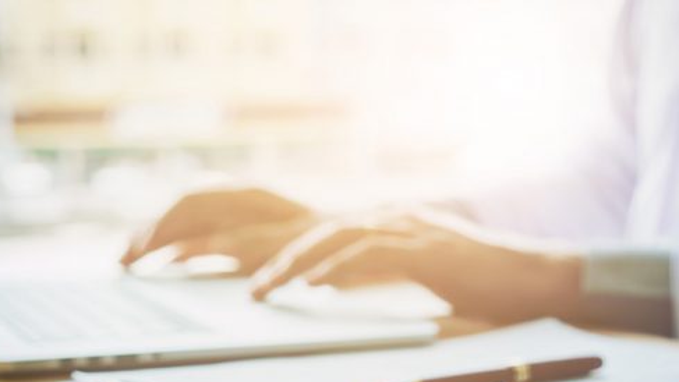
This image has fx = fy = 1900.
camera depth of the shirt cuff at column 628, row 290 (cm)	106.1
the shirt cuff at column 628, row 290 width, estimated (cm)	5.3
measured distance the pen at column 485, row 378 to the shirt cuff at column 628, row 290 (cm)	21.9
